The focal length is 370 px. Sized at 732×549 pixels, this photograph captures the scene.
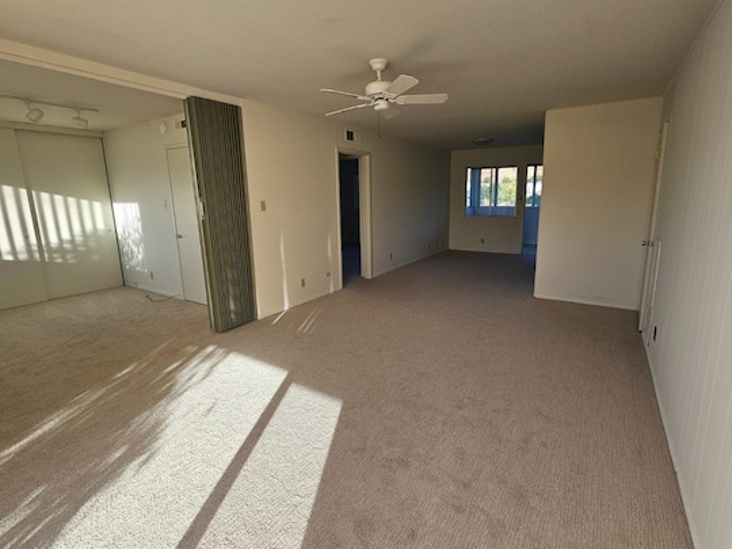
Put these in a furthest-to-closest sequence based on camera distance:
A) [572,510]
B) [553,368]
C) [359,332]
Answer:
[359,332] > [553,368] > [572,510]

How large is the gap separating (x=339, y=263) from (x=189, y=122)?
2.73 meters

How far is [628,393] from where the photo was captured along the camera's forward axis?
2643 millimetres

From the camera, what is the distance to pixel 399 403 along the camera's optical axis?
8.60 ft

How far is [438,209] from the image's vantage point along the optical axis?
8.44 metres

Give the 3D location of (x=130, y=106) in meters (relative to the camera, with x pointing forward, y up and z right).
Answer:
(4.21, 1.89, -2.63)

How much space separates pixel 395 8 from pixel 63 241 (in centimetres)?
582

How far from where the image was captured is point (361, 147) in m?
5.77

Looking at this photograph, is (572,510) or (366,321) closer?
(572,510)

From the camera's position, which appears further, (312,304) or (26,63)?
(312,304)

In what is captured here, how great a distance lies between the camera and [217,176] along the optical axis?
3842 millimetres

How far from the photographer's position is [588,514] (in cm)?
168

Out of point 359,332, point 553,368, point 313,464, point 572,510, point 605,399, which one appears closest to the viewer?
point 572,510

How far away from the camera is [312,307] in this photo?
488cm

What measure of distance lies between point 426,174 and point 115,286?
236 inches

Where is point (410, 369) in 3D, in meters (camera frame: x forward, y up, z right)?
(3.12, -0.79, 0.37)

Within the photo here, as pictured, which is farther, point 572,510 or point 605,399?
point 605,399

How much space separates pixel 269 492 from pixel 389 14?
8.72ft

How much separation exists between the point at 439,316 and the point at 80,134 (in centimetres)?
581

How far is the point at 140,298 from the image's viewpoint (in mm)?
5443

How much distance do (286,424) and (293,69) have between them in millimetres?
2718

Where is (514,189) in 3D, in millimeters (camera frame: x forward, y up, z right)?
(8267, 1923, 3346)

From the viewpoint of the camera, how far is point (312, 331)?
4.02 meters
